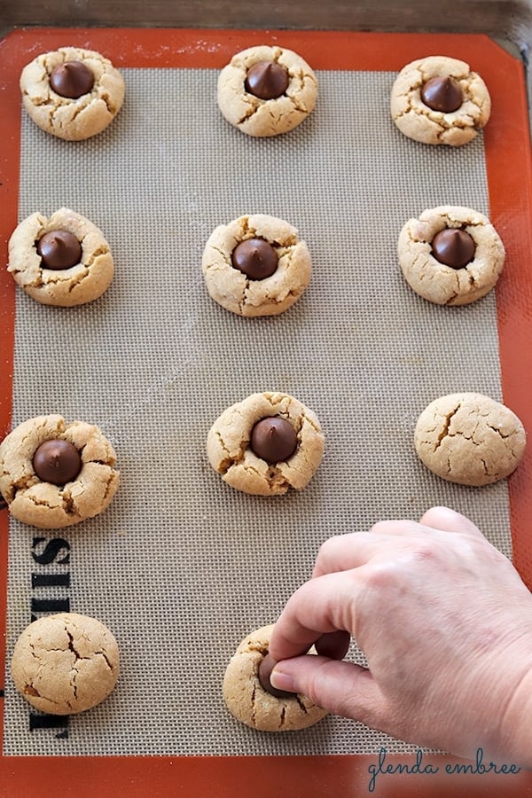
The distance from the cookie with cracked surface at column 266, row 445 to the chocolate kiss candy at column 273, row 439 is 0.005 m.
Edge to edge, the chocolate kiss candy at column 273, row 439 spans 0.022 m.
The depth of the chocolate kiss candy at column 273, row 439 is 0.600 m.
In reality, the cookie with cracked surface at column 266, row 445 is 0.054 m wide.
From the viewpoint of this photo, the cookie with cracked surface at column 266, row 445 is 0.603 m away.
